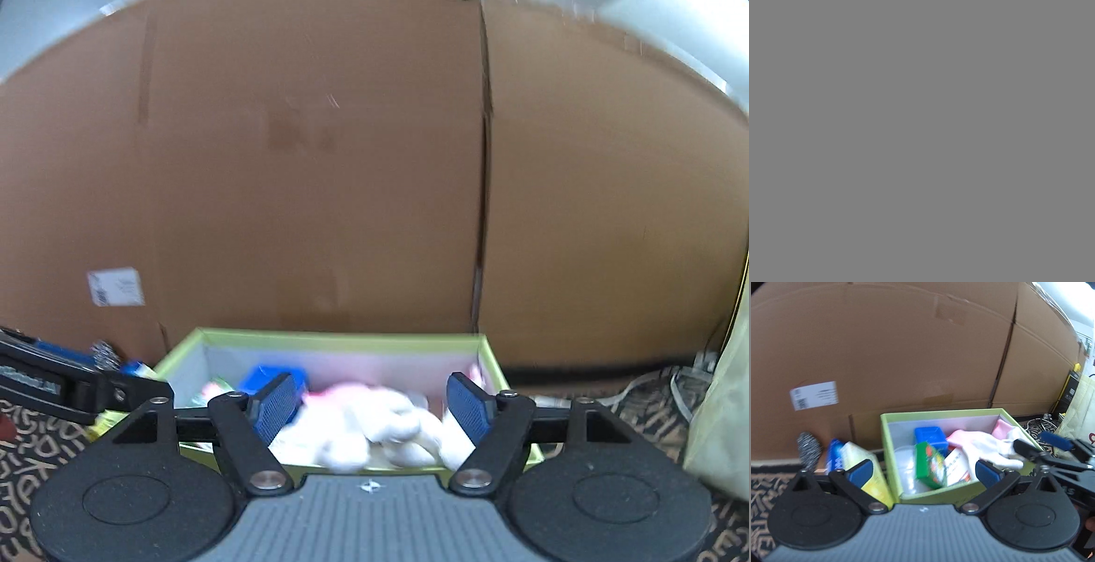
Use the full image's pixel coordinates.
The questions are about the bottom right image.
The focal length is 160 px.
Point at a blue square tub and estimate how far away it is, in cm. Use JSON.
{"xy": [930, 433], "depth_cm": 29.7}
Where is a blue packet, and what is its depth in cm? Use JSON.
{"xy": [834, 451], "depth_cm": 23.3}
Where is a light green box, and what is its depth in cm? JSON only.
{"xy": [938, 494], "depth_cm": 16.6}
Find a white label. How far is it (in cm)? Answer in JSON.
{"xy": [814, 395], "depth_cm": 21.1}
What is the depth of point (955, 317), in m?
0.23
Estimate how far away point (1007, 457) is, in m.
0.23
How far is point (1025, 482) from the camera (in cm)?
7.7
